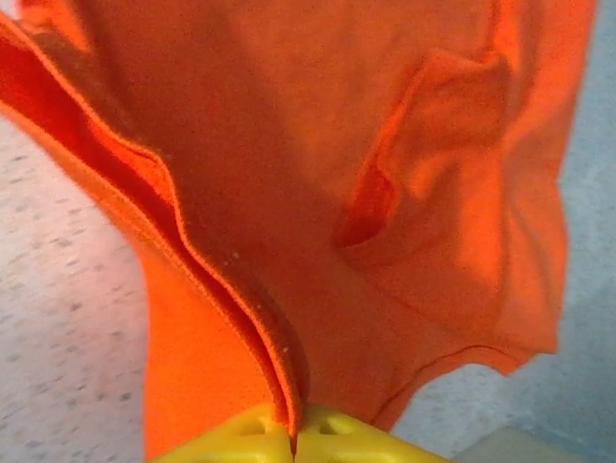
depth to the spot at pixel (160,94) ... 19 centimetres
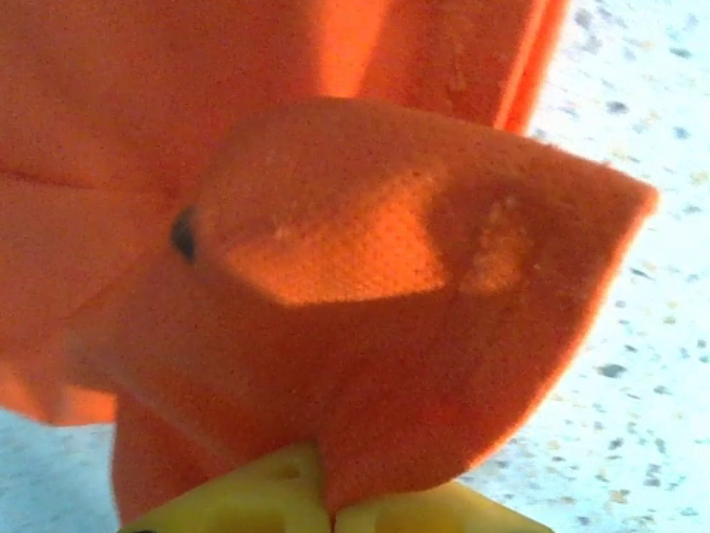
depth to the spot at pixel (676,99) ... 12 centimetres
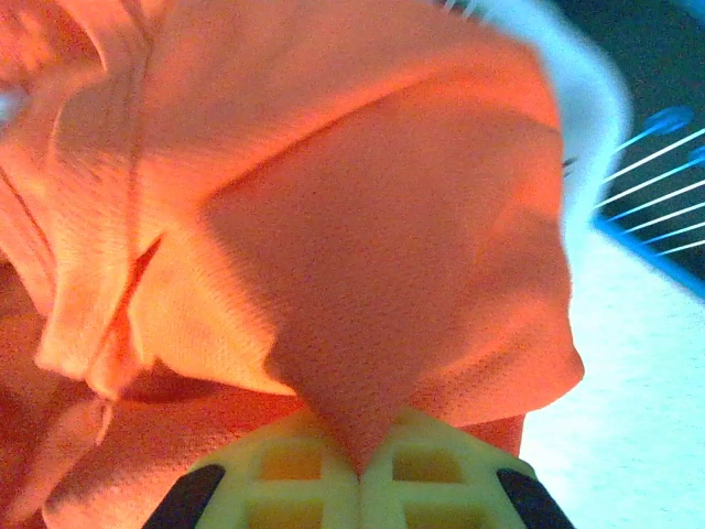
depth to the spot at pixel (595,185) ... 20 centimetres
